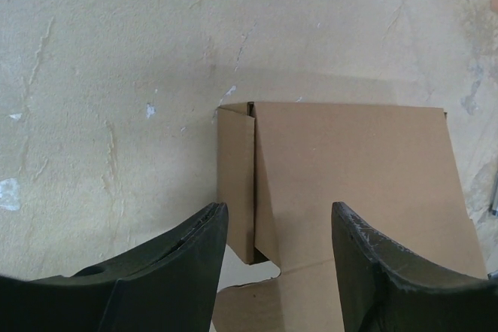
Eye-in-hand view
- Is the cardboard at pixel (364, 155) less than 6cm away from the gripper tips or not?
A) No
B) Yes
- A
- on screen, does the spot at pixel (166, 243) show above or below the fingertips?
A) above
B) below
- B
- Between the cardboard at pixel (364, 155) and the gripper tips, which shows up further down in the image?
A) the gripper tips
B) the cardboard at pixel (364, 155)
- A
